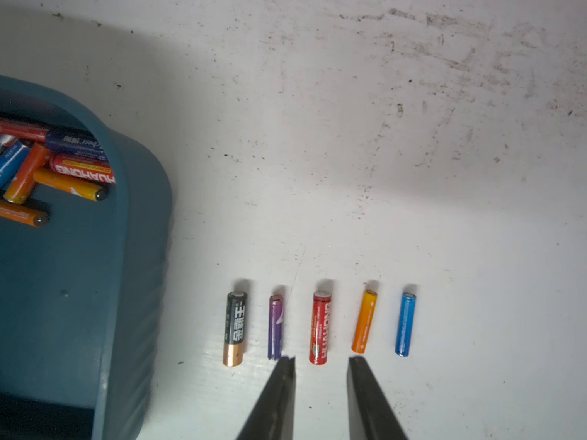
Work out how far point (133, 128) is from the camera's viewpoint. Roughly is fine.
8 in

At what distance from the camera does point (421, 199) appear? Roughly is fine.
7 in

Estimate the distance that separates point (478, 320) and point (234, 368). Roughly is fine.
7 in

i need the depth for point (474, 382)
Roughly is fine.
8 in

Could you tell me how far apart point (474, 382) and point (509, 143) really are? Roughly is fine.
7 in

